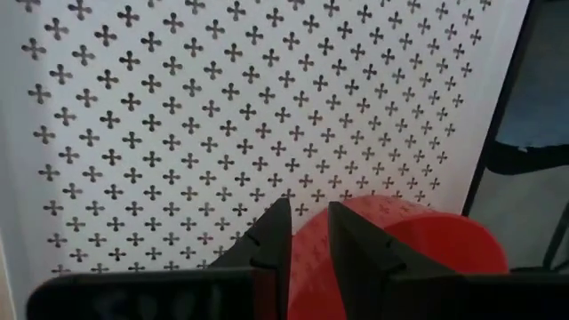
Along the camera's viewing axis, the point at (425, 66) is 6 in out.
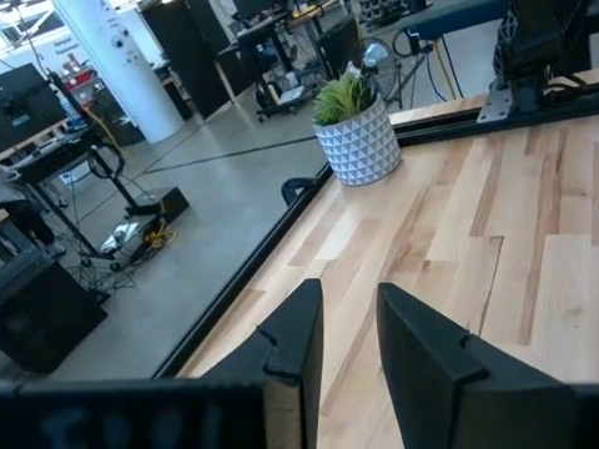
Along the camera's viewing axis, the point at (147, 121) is 217 in out.
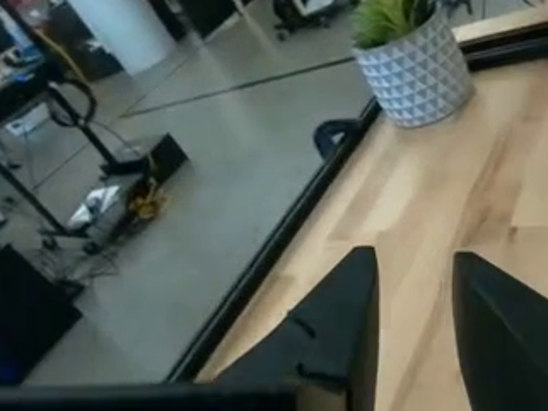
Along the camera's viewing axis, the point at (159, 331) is 94 in out.
